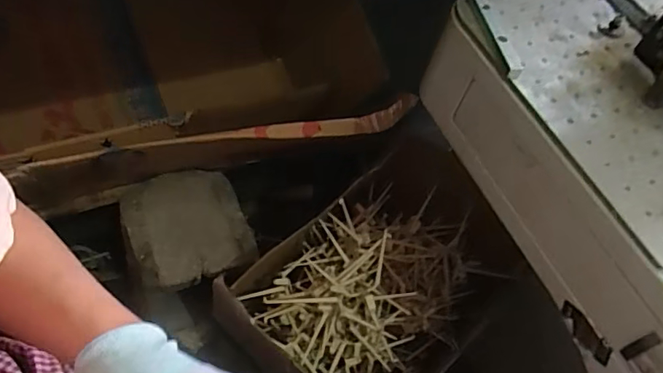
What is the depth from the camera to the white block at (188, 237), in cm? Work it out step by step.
Edge pixels: (127, 258), (243, 214)
Actual size parallel to the image plane ~ 20.1 cm
Apparent size = sqrt((243 - 127)**2 + (258 - 214)**2) = 124 px
Focal length ~ 530 px
Depth = focal length * actual size / apparent size = 530 * 20.1 / 124 = 85.9 cm
